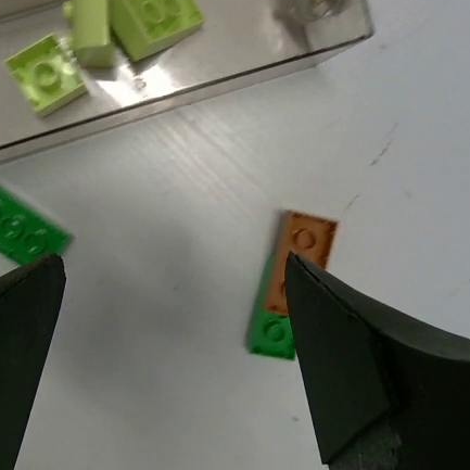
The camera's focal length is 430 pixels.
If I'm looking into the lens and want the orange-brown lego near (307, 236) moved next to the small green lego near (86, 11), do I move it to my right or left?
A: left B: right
B

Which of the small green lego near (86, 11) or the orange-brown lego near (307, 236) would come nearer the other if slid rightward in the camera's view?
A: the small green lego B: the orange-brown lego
A

